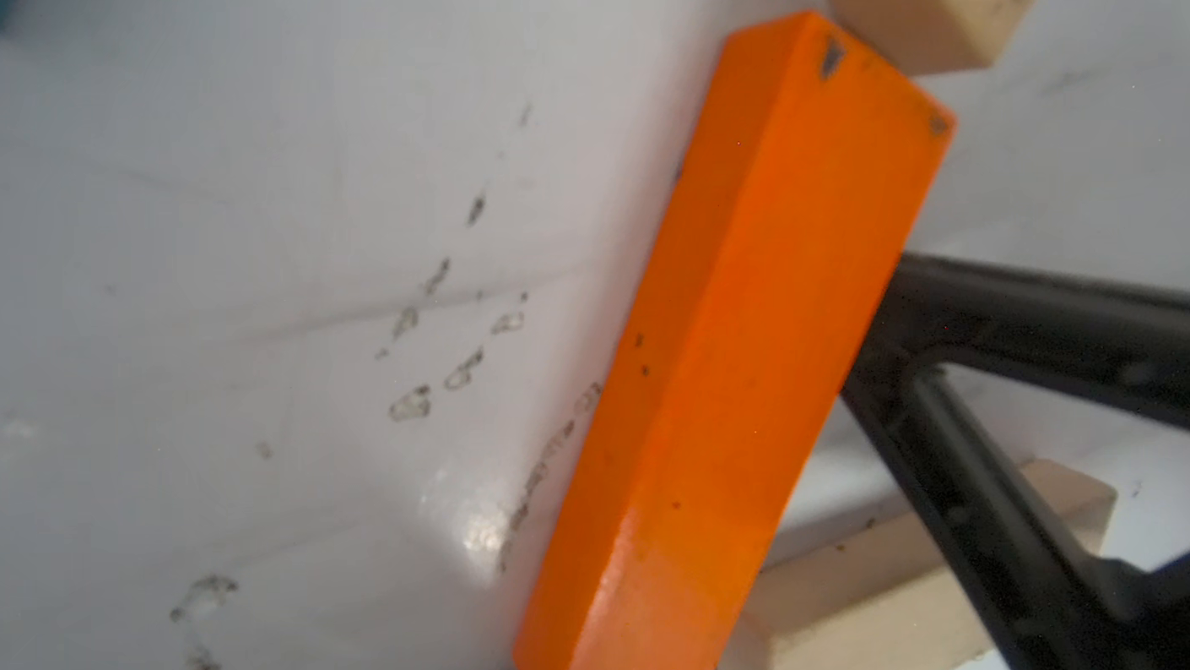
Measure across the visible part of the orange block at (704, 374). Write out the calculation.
Real size ≈ 3.0 cm
Endpoints: (620, 343), (826, 419)
Apparent size = √((826 − 620)² + (419 − 343)²) = 220 px
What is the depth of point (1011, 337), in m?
0.071
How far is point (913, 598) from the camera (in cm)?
10.2
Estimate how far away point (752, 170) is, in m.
0.064
